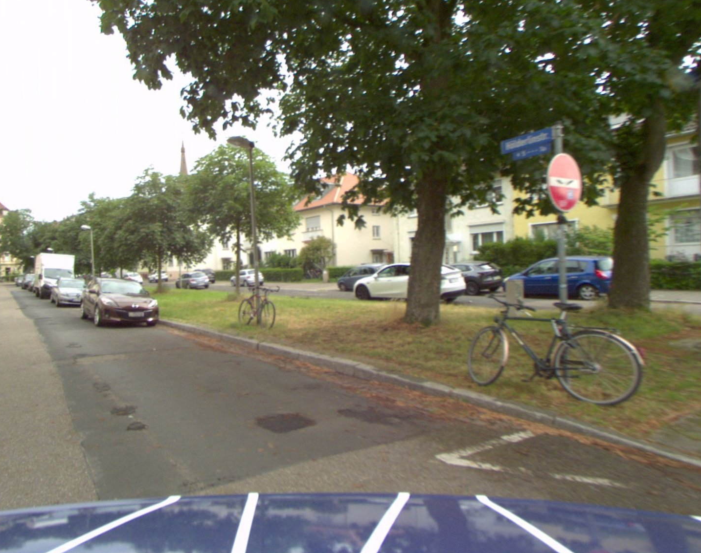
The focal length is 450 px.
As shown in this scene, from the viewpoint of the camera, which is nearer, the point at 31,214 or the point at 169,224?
the point at 169,224

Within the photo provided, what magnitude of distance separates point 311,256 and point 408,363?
3332 cm

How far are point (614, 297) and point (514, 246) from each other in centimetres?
1514

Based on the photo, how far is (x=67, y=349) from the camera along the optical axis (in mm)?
8761

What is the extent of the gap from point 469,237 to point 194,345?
24.8m

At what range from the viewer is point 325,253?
139ft

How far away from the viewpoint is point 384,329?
914cm

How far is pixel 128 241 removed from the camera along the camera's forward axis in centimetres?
2239

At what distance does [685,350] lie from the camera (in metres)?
8.17

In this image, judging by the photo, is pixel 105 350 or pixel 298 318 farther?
pixel 298 318

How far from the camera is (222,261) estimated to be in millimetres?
60669

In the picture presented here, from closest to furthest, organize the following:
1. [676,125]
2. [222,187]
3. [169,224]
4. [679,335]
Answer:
[679,335] < [676,125] < [222,187] < [169,224]

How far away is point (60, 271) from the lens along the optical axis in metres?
26.1

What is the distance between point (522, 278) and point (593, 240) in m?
4.95

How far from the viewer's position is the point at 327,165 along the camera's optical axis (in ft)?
29.8

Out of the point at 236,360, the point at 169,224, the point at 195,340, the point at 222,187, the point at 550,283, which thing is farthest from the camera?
the point at 169,224

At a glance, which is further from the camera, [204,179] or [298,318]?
[204,179]

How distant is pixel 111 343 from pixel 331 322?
5.39m

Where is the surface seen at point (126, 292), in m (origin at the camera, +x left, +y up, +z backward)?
(8.01, -0.59, -14.41)

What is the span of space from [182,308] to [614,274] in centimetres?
1320

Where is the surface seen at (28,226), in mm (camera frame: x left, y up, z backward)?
(56128, 8593, -66883)

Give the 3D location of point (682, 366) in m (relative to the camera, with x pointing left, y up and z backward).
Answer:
(-4.30, -1.21, -7.22)

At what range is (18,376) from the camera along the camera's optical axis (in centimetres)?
639
